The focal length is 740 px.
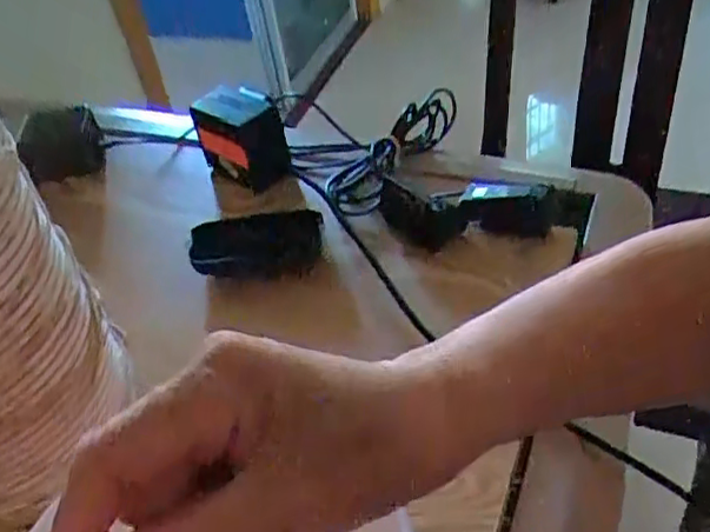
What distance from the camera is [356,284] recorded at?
541 mm

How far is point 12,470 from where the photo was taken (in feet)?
1.390

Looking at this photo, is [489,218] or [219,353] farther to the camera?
[489,218]

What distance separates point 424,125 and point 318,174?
0.116 m

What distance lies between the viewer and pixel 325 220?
61.1 cm

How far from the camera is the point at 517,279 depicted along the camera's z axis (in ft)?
1.922

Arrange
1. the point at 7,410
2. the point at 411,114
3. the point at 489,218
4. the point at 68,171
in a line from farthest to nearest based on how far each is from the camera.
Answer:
1. the point at 68,171
2. the point at 411,114
3. the point at 489,218
4. the point at 7,410

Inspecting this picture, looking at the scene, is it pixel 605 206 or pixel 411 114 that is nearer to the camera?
pixel 605 206

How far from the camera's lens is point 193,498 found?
221 mm

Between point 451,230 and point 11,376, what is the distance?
33.2 centimetres

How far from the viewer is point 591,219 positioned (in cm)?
60.2

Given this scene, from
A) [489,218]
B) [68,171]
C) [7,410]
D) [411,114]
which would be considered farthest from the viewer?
[68,171]

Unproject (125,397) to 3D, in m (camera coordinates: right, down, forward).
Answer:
(-0.150, 0.086, 0.480)

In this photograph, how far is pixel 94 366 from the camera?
0.451m

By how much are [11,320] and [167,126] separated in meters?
0.512

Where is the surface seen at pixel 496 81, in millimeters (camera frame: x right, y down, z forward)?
(227, -296, 1181)

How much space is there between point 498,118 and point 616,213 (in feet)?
2.318

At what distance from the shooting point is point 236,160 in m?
0.692

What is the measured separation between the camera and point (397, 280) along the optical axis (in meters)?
0.556

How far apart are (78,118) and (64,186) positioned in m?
0.074

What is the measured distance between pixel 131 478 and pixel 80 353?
246 millimetres

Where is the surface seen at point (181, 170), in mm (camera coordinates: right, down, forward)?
(-174, -97, 740)

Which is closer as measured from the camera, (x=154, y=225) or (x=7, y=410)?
(x=7, y=410)
